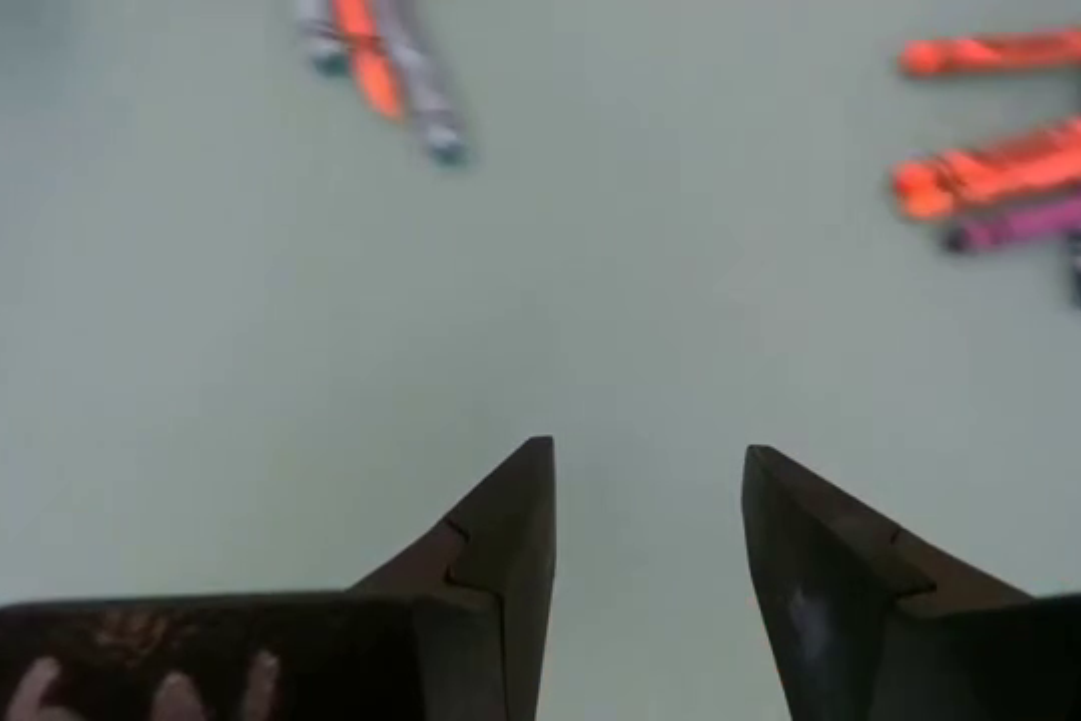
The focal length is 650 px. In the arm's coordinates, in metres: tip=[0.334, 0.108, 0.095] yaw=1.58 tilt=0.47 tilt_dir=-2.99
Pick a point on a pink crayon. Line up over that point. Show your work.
Pink crayon: pixel (1031, 223)
Spot straight below the gripper: (646, 454)
Gap right in the picture ≈ 0.115 m
Gap up in the picture ≈ 0.069 m
Picture right, in the arm's axes = (cos(yaw), sin(yaw)) = (cos(1.58), sin(1.58)) = (-0.009, 1.000)
Picture up, in the arm's axes = (-sin(yaw), cos(yaw)) = (-1.000, -0.009)
Move = gap right × picture right + gap up × picture up = 0.115 × (-0.009, 1.000) + 0.069 × (-1.000, -0.009) = (-0.070, 0.114) m
Target = tip + move = (0.334, 0.108) + (-0.070, 0.114) = (0.264, 0.222) m
Length of the move = √((-0.070)² + 0.114²) = 0.134 m
Already lined up (within 0.02 m)? 0.134 ≥ 0.02, so no
